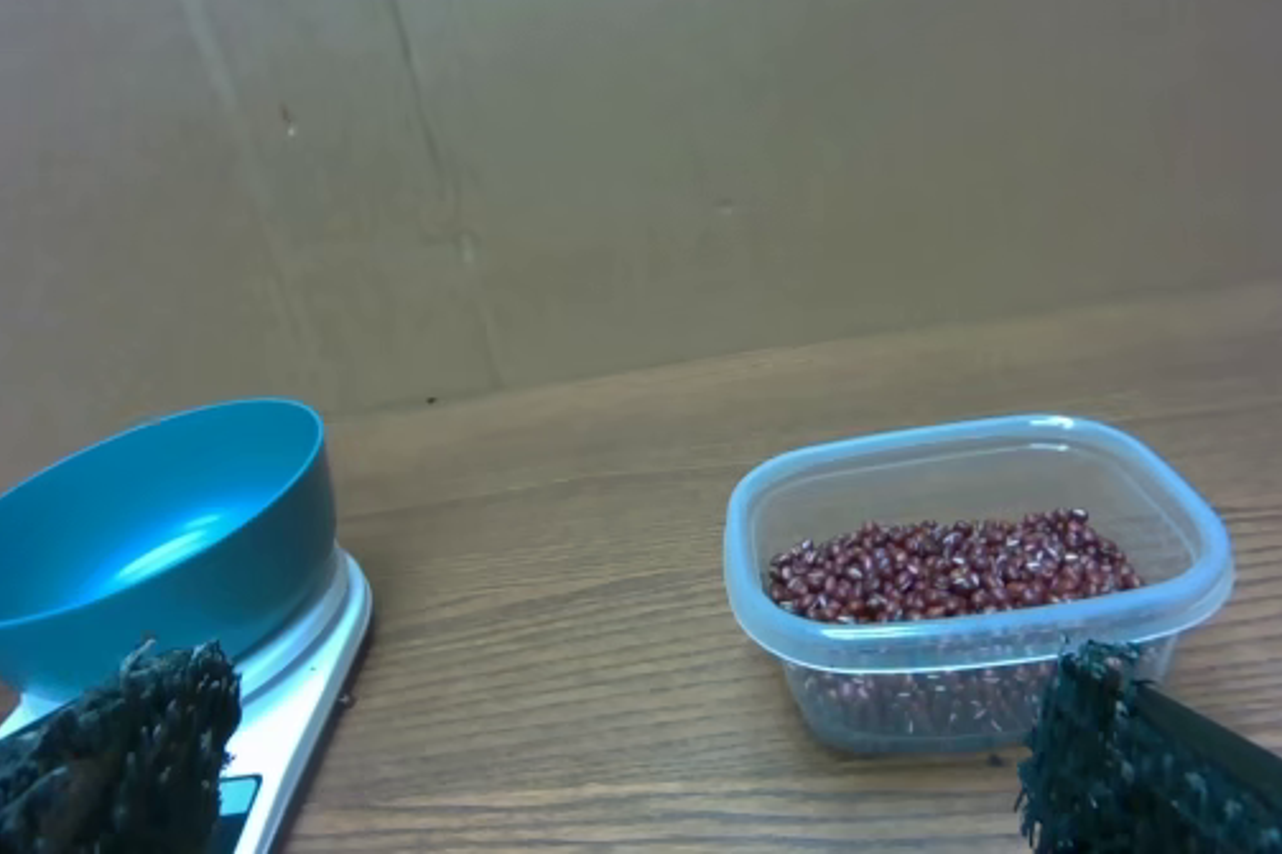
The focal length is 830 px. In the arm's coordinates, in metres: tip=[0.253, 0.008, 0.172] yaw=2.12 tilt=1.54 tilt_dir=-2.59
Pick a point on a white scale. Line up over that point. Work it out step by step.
White scale: at (296, 671)
Where the gripper would land: below the image
Offset right in the image ≈ -0.183 m
Offset up in the image ≈ 0.195 m
Image right, in the arm's axes = (cos(yaw), sin(yaw)) = (cos(2.12), sin(2.12)) = (-0.522, 0.853)
Image up, in the arm's axes = (-sin(yaw), cos(yaw)) = (-0.853, -0.522)
Move = offset right × image right + offset up × image up = -0.183 × (-0.522, 0.853) + 0.195 × (-0.853, -0.522) = (-0.071, -0.258) m
New position = tip + move = (0.253, 0.008) + (-0.071, -0.258) = (0.182, -0.250) m
Distance to move = √((-0.071)² + (-0.258)²) = 0.268 m
Already lined up (within 0.02 m)? 0.268 ≥ 0.02, so no
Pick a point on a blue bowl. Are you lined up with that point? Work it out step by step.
Blue bowl: at (159, 539)
Where the gripper would land: below the image
Offset right in the image ≈ -0.283 m
Offset up in the image ≈ 0.277 m
Image right, in the arm's axes = (cos(yaw), sin(yaw)) = (cos(2.12), sin(2.12)) = (-0.522, 0.853)
Image up, in the arm's axes = (-sin(yaw), cos(yaw)) = (-0.853, -0.522)
Move = offset right × image right + offset up × image up = -0.283 × (-0.522, 0.853) + 0.277 × (-0.853, -0.522) = (-0.089, -0.386) m
New position = tip + move = (0.253, 0.008) + (-0.089, -0.386) = (0.164, -0.378) m
Distance to move = √((-0.089)² + (-0.386)²) = 0.396 m
Lined up (within 0.02 m)? 0.396 ≥ 0.02, so no
